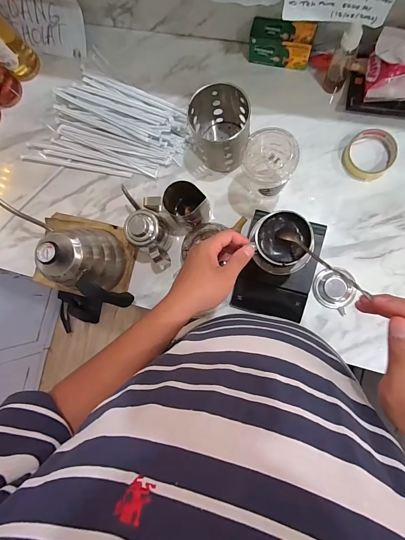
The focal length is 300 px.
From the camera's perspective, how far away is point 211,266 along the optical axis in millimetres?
385

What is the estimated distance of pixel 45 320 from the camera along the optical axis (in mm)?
1400

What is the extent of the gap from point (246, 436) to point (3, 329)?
122.5 centimetres

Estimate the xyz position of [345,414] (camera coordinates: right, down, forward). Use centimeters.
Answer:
(12.2, 12.3, 25.8)

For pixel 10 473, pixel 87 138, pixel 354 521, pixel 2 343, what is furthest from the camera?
pixel 2 343

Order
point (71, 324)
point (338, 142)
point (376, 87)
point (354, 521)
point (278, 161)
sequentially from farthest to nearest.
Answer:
point (71, 324) > point (338, 142) > point (376, 87) > point (278, 161) > point (354, 521)

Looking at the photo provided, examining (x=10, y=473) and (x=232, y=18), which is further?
(x=232, y=18)

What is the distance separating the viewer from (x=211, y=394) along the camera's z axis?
0.25 m

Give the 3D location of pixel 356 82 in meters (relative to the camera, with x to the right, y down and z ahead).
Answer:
(0.285, -0.347, 0.562)

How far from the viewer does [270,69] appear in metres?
0.61

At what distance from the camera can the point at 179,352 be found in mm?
328

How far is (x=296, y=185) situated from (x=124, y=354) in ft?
1.45

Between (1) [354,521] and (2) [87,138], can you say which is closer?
(1) [354,521]

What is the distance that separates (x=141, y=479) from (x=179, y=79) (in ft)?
2.26

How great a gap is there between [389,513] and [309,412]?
0.242ft

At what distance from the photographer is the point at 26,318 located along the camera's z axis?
126.3 cm

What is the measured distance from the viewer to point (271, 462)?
197 millimetres

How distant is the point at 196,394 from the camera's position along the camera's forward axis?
0.818ft

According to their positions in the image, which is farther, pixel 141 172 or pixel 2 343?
pixel 2 343

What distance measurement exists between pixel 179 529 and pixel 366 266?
1.681 ft

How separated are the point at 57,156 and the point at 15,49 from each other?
22.3 centimetres

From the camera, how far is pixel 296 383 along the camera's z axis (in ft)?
0.89

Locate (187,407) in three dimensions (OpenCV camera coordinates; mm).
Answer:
(-12, 107, 235)
